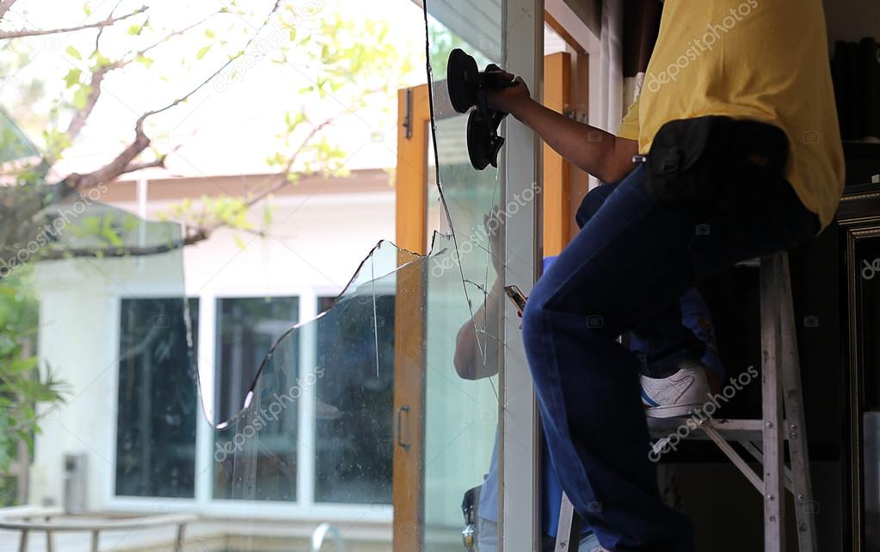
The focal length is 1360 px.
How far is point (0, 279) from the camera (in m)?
2.293
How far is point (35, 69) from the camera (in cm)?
240.7
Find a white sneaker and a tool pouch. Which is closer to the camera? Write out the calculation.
White sneaker: pixel (676, 392), depth ~ 294.9 cm
Tool pouch: pixel (718, 165), depth ~ 248.7 cm
Comparison: 248.7 < 294.9
Closer: tool pouch
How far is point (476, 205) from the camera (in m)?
3.363
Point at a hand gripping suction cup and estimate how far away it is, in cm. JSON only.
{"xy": [475, 97], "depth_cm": 299.0}
